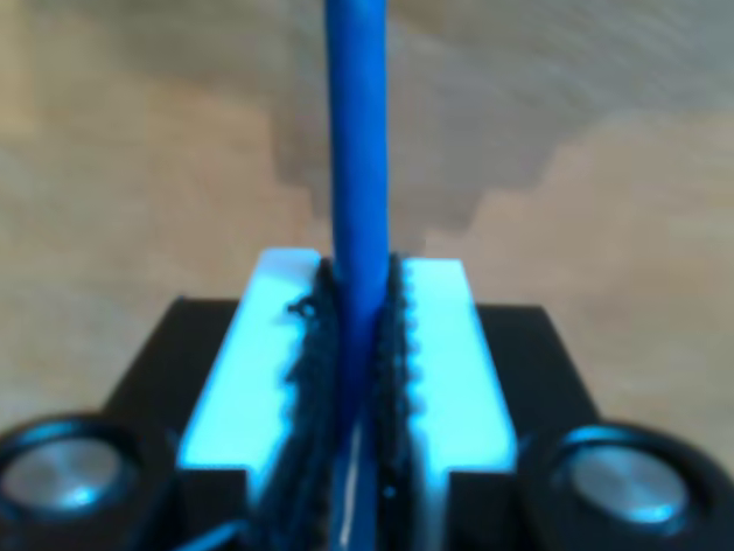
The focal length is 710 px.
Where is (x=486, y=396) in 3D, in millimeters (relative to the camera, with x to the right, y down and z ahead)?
(12, 13, 74)

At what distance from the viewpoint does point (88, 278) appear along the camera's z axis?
180 mm

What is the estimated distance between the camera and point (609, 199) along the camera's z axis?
0.547 feet

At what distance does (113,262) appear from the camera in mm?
178

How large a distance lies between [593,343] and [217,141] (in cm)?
10.7

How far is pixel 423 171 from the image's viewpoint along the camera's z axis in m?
0.17

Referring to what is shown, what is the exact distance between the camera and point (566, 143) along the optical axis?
0.16 metres

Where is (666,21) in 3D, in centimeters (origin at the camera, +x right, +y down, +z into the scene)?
(6.3, -5.3, 14.8)

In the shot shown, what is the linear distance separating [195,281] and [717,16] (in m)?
0.13

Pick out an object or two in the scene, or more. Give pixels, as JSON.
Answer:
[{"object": "cable", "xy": [356, 172]}]

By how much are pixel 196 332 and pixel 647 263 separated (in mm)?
126

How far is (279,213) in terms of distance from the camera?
0.557 feet

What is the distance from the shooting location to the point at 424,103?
157 mm

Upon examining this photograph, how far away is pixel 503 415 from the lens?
7.1cm

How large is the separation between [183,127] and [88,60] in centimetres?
2.4
